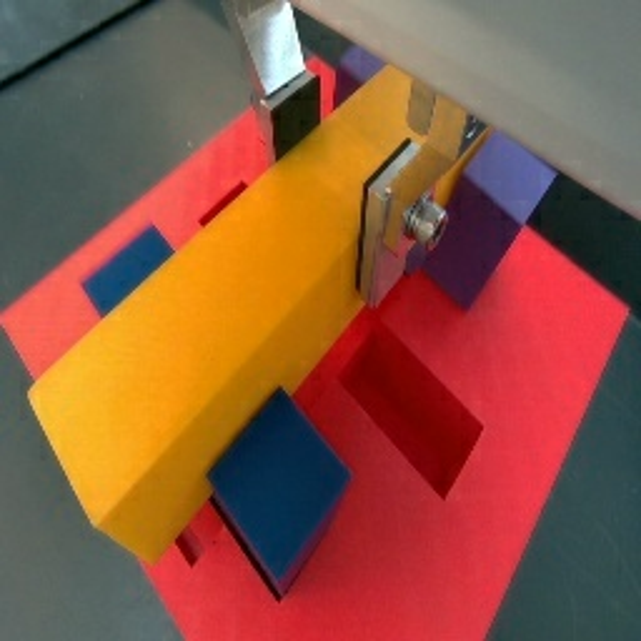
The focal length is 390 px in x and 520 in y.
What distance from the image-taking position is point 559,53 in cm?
4.9

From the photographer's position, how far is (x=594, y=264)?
0.892 ft

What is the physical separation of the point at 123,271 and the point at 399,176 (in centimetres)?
9.6

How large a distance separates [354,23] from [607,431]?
0.257m

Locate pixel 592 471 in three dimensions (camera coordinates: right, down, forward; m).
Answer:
(0.164, 0.067, 0.227)

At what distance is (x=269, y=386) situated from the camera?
120mm

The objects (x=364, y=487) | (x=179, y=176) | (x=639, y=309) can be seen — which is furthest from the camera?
(x=639, y=309)

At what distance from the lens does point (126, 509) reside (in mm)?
91

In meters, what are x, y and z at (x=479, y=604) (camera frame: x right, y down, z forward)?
(0.064, 0.082, 0.149)

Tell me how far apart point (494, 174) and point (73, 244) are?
0.268m

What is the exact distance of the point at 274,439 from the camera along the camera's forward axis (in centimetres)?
11.8

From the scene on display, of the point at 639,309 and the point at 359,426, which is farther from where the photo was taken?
the point at 639,309

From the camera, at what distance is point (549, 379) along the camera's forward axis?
7.38 inches

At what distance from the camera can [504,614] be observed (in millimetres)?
197

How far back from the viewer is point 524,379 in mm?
187

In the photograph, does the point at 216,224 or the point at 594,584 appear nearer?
the point at 216,224

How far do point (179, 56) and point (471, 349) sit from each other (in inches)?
12.82

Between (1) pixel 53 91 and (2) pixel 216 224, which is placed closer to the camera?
(2) pixel 216 224

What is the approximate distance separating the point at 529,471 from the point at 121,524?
161 mm

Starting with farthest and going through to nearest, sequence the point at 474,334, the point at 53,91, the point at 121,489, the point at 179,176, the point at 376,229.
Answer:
the point at 53,91, the point at 179,176, the point at 474,334, the point at 376,229, the point at 121,489

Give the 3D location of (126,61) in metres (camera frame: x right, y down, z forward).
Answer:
(-0.170, -0.177, 0.352)

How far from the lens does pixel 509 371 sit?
188 millimetres

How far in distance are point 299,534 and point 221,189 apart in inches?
6.48
